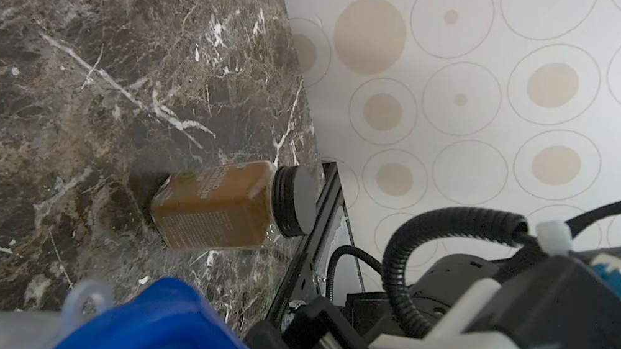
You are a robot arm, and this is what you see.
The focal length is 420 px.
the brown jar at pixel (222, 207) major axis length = 11.1 cm
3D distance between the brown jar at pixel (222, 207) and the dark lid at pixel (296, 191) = 4.9 cm
